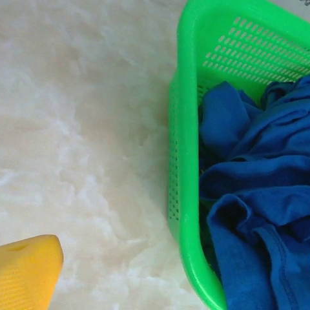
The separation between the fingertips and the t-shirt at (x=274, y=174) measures 15.3 cm.
